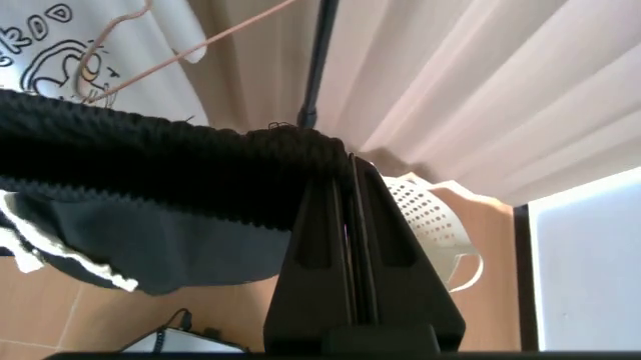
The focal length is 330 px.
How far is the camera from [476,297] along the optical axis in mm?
1335

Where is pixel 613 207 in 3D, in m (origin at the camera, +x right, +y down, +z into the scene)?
(0.961, 0.084, 1.046)

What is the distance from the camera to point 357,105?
101.0 centimetres

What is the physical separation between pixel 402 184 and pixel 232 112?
0.609 m

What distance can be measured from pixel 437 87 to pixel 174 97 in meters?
0.645

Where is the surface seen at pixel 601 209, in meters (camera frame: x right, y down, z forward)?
(0.958, 0.094, 1.087)

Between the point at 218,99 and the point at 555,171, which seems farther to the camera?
the point at 555,171

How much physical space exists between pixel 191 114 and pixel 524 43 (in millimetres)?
781

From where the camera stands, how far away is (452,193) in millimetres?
1502

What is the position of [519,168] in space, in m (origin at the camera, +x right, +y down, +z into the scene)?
(0.734, -0.048, 1.179)

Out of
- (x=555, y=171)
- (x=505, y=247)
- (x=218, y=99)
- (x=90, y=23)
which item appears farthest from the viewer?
(x=505, y=247)

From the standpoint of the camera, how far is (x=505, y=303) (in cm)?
134.9

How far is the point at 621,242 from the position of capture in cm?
99.9

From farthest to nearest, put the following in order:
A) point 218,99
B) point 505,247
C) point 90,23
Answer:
1. point 505,247
2. point 218,99
3. point 90,23

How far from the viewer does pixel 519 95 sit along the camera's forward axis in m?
0.805

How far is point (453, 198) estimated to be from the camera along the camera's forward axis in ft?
4.892

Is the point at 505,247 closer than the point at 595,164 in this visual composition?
No

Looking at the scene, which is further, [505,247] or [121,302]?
[505,247]

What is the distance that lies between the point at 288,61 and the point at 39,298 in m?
1.161

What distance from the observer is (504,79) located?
75.6 centimetres

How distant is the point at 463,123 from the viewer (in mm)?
967

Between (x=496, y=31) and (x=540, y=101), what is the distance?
0.940 ft

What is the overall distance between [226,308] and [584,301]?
4.019 feet
